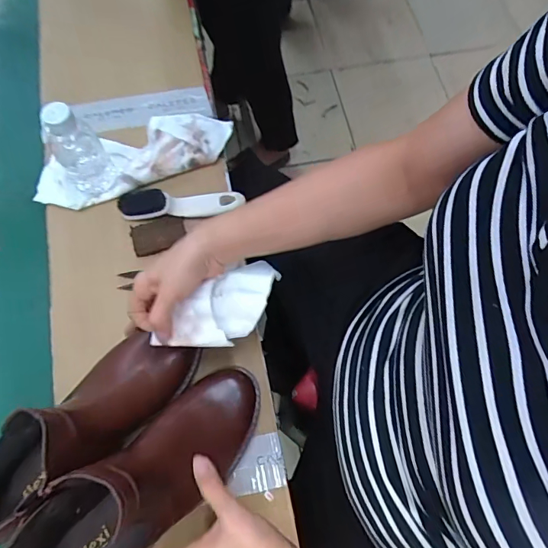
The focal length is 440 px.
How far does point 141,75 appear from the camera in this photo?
1.08 meters

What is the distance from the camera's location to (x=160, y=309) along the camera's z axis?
429 mm

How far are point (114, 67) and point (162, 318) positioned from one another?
2.824 feet

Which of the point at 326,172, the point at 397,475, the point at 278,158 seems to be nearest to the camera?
the point at 397,475

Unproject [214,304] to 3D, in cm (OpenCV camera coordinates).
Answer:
(-6.3, 3.2, 45.9)

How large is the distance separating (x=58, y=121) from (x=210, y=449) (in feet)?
1.29

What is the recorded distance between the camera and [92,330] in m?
0.54

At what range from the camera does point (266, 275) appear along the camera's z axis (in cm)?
47.1

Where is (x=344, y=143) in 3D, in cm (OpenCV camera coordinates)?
(24.9, -46.2, 154.6)

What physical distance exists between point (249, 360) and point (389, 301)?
8.00 inches

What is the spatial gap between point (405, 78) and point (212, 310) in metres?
1.48

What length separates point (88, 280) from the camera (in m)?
0.56

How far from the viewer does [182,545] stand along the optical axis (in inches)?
17.48

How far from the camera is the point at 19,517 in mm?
334

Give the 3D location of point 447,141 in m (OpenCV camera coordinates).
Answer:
(0.147, -0.112, 0.372)

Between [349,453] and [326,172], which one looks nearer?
[349,453]

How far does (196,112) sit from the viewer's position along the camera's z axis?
0.64 meters

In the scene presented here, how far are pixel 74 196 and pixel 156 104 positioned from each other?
18.6 centimetres

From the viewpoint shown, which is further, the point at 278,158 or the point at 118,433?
the point at 278,158

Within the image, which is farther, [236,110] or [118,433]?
[236,110]

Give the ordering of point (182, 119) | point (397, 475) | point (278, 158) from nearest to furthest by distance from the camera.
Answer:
1. point (397, 475)
2. point (182, 119)
3. point (278, 158)

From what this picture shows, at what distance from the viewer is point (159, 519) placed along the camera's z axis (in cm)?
41.2

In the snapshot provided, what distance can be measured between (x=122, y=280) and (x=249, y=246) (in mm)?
204
